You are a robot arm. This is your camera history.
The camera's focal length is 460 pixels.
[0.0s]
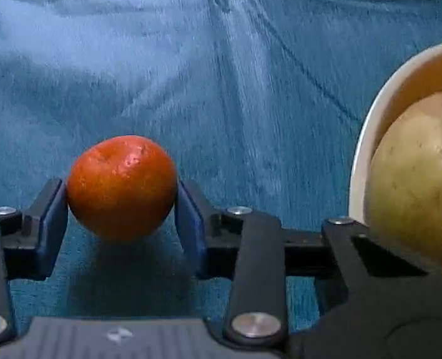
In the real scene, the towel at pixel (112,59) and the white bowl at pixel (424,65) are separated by 15 cm, point to point.
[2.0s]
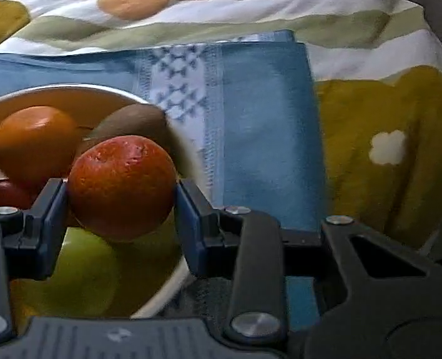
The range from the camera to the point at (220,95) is 36 cm.
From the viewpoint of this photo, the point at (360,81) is 62 cm away.
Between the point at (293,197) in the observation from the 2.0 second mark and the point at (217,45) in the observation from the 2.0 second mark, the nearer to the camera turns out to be the point at (293,197) in the observation from the 2.0 second mark.
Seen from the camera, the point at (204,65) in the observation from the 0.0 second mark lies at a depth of 22 cm.
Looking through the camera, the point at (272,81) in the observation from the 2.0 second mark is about 36 cm away.
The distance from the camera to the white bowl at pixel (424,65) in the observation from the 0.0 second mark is 19 cm.
